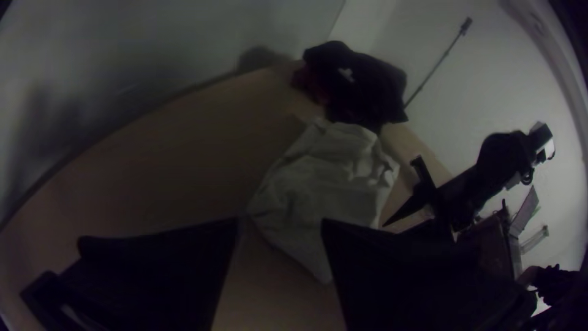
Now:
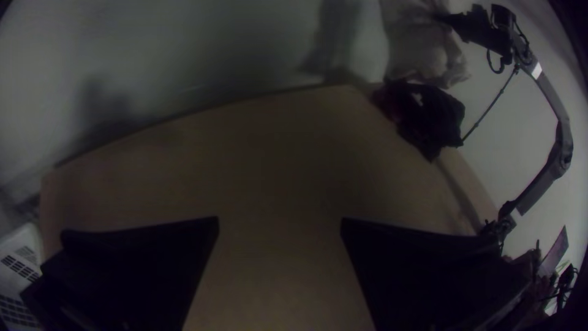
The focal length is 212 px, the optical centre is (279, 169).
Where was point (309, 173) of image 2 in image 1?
[213, 199]
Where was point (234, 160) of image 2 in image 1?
[128, 203]
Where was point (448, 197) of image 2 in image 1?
[396, 183]
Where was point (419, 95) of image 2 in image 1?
[348, 71]
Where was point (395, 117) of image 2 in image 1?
[323, 98]
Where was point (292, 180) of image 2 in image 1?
[194, 214]
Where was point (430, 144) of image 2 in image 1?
[368, 123]
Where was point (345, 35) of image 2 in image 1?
[257, 11]
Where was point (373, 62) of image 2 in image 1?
[296, 36]
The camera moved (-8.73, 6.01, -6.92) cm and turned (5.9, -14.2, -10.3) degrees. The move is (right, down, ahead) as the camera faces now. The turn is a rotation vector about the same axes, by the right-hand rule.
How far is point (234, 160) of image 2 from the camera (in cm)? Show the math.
In image 1: (128, 203)
Lens distortion: too large to triangulate
Depth by eye ≈ 37.5 cm
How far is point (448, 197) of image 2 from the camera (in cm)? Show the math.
In image 1: (396, 183)
Lens distortion: too large to triangulate
Depth by eye ≈ 43.9 cm
